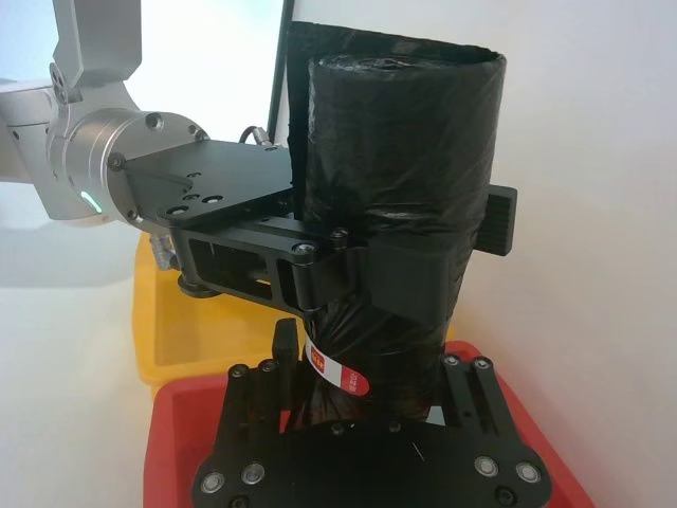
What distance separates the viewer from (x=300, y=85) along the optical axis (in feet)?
0.325

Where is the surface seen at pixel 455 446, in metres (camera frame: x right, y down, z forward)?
(0.030, 0.050, 0.107)

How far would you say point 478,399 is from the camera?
0.442ft

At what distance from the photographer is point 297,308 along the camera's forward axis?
0.110 meters

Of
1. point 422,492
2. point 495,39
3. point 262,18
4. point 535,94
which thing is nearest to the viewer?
point 422,492

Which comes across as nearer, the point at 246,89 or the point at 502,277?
the point at 502,277

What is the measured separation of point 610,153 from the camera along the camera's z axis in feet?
0.855

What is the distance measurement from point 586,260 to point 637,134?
0.084 metres

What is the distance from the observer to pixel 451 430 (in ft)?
0.368

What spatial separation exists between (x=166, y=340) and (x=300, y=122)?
309 mm

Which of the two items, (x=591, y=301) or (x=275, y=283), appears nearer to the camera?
(x=275, y=283)

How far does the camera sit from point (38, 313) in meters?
0.355

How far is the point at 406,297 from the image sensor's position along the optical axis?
0.099m

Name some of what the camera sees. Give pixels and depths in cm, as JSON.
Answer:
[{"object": "garbage bag", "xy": [397, 202], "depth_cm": 9.4}]

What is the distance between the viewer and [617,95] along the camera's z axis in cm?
25.5

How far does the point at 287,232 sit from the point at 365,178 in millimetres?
27

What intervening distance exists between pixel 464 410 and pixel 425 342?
0.095ft

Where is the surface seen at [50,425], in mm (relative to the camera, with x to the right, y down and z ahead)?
(-202, 120, 287)
